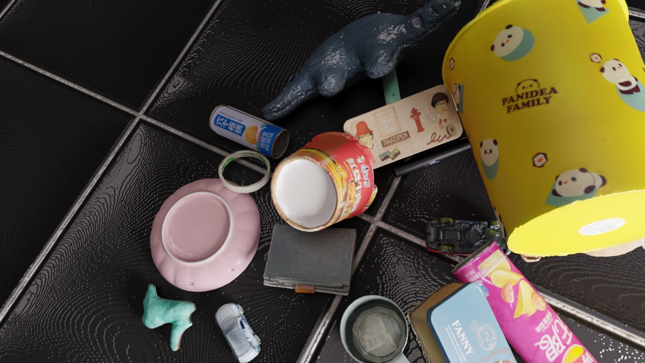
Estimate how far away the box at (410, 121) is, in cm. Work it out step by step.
Opposite edges: (344, 132), (449, 93)
Physical span across the line of sight ~ 17.5 cm
Span in the image = sqrt((449 - 344)**2 + (132 - 93)**2) = 112 px
Focal length ~ 460 px
Distance from the camera = focal length * physical span / span in the image = 460 * 17.5 / 112 = 71.9 cm
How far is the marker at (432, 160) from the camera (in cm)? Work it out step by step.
Opposite edges: (394, 173), (468, 142)
Physical span across the line of sight ~ 12.7 cm
Span in the image = sqrt((468 - 394)**2 + (173 - 142)**2) = 80 px
Distance from the camera = focal length * physical span / span in the image = 460 * 12.7 / 80 = 73.0 cm
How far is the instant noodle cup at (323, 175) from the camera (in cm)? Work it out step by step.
Opposite edges: (270, 186), (377, 187)
Physical span across the line of sight ~ 15.4 cm
Span in the image = sqrt((377 - 270)**2 + (187 - 186)**2) = 107 px
Distance from the camera = focal length * physical span / span in the image = 460 * 15.4 / 107 = 66.2 cm
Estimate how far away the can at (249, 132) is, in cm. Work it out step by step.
Opposite edges: (211, 113), (287, 147)
Physical span across the line of sight ~ 14.2 cm
Span in the image = sqrt((287 - 211)**2 + (147 - 113)**2) = 83 px
Distance from the camera = focal length * physical span / span in the image = 460 * 14.2 / 83 = 78.7 cm
